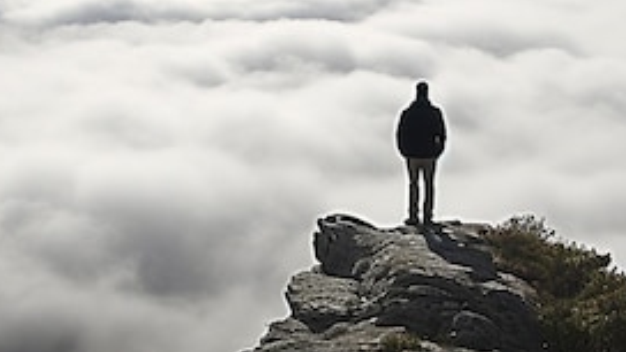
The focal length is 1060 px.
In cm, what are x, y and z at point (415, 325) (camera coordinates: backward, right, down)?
(-2037, 198, 291)

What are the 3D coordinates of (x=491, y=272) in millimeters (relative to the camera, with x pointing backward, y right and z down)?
(-23500, 3997, 2181)

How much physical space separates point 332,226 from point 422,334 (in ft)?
27.5

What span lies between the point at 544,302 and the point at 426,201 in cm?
530

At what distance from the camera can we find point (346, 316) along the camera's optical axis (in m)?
22.2

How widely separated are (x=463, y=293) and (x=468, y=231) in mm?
5911

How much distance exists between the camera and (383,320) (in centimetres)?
2099

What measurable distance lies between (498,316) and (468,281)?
1397 millimetres

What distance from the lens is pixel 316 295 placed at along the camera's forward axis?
23.9 meters

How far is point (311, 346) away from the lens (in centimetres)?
2051

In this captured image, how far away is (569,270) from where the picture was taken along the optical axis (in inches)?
969

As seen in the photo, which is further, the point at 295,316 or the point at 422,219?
the point at 422,219

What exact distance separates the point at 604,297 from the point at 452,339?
3.93m

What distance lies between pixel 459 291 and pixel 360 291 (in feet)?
9.17

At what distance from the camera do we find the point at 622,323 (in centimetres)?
2058

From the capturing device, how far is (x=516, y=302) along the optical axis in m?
21.6

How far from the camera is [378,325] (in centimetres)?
2095

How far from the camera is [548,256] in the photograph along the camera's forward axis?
2548 centimetres

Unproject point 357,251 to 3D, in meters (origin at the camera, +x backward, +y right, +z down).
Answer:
(-26.22, 1.11, 1.89)
